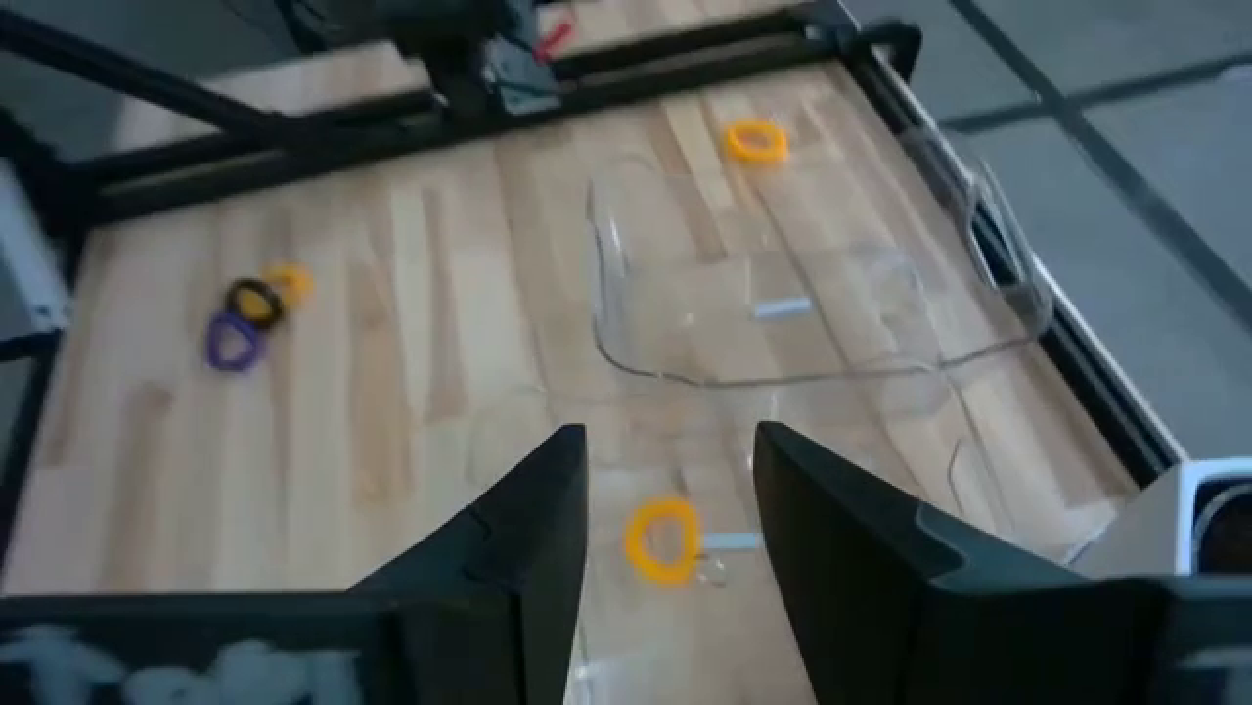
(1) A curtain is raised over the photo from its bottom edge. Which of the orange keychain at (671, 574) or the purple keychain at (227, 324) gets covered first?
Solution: The orange keychain
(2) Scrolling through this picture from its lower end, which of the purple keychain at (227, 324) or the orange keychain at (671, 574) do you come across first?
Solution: The orange keychain
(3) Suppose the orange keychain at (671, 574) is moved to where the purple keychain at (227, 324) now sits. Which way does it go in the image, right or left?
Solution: Left
